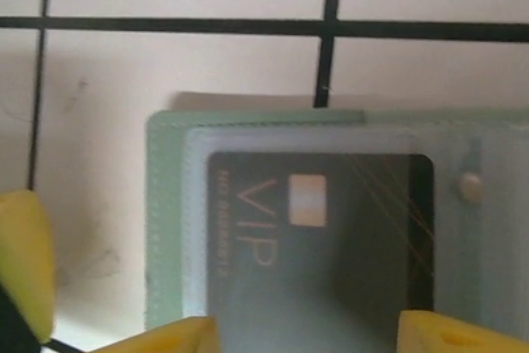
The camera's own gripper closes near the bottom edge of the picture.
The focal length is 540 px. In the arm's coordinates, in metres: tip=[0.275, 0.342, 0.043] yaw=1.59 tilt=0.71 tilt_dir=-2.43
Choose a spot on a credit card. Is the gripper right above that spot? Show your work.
Credit card: at (323, 236)
Spot straight below the gripper: (356, 314)
Error right in the image ~ -0.007 m
Error up in the image ~ 0.016 m
Image right, in the arm's axes = (cos(yaw), sin(yaw)) = (cos(1.59), sin(1.59)) = (-0.019, 1.000)
Image up, in the arm's axes = (-sin(yaw), cos(yaw)) = (-1.000, -0.019)
Move = error right * image right + error up * image up = -0.007 * (-0.019, 1.000) + 0.016 * (-1.000, -0.019) = (-0.016, -0.007) m
Target = tip + move = (0.275, 0.342) + (-0.016, -0.007) = (0.259, 0.335) m
Length of the move = sqrt((-0.016)**2 + (-0.007)**2) = 0.017 m
Lined up (within 0.02 m)? 0.017 < 0.02, so yes
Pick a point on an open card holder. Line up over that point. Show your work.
Open card holder: at (167, 223)
Spot straight below the gripper: (356, 314)
Error right in the image ~ -0.055 m
Error up in the image ~ 0.017 m
Image right, in the arm's axes = (cos(yaw), sin(yaw)) = (cos(1.59), sin(1.59)) = (-0.019, 1.000)
Image up, in the arm's axes = (-sin(yaw), cos(yaw)) = (-1.000, -0.019)
Move = error right * image right + error up * image up = -0.055 * (-0.019, 1.000) + 0.017 * (-1.000, -0.019) = (-0.016, -0.055) m
Target = tip + move = (0.275, 0.342) + (-0.016, -0.055) = (0.259, 0.287) m
Length of the move = sqrt((-0.016)**2 + (-0.055)**2) = 0.057 m
Already lined up (within 0.02 m)? 0.057 >= 0.02, so no
